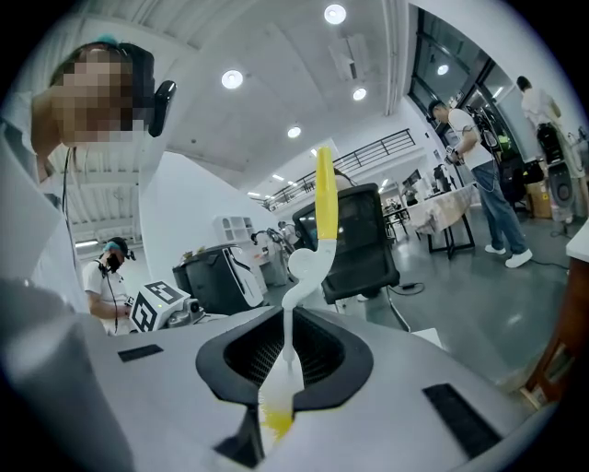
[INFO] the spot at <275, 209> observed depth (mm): 6493
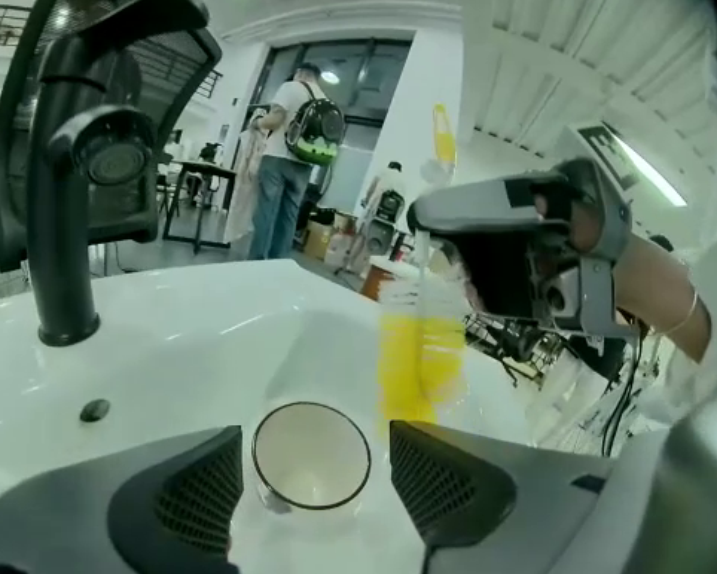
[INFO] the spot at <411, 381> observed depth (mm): 147
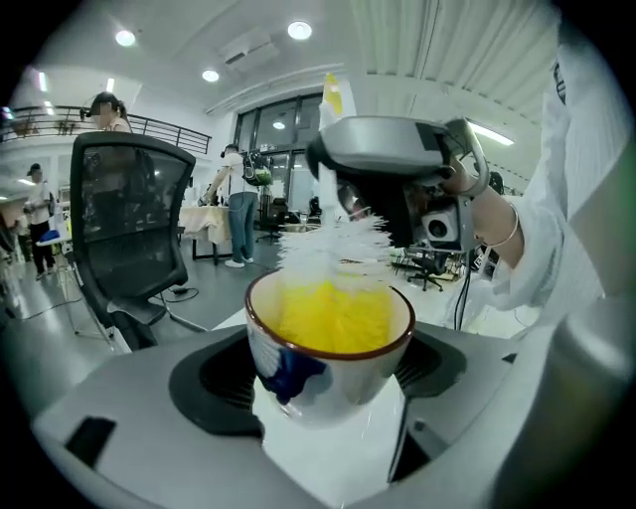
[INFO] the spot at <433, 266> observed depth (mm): 2205
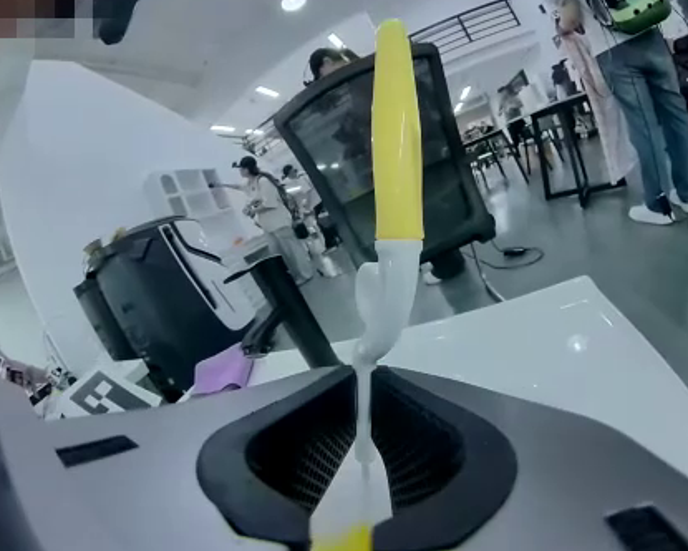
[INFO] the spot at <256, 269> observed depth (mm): 294
